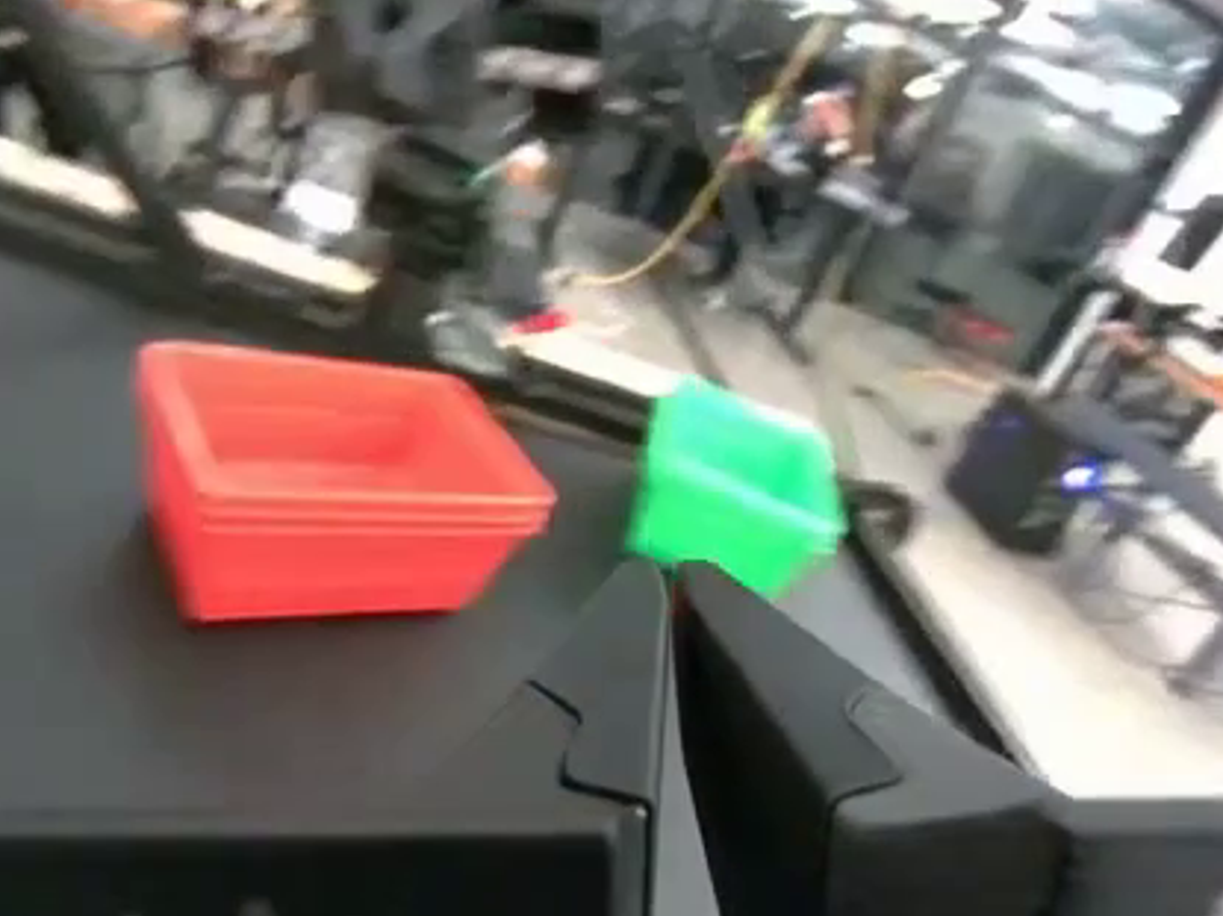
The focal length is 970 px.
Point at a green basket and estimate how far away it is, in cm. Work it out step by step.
Location: (735, 505)
Edges: (644, 460), (844, 521)
Size in pixels = sqrt((844 - 644)^2 + (521 - 460)^2) = 209 px
True size ≈ 12.6 cm
Depth = focal length * true size / size in pixels = 970 * 12.6 / 209 = 58.5 cm
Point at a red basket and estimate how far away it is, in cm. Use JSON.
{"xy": [414, 502], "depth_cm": 38.1}
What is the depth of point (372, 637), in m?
0.412
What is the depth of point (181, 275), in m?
0.612
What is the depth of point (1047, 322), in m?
4.898
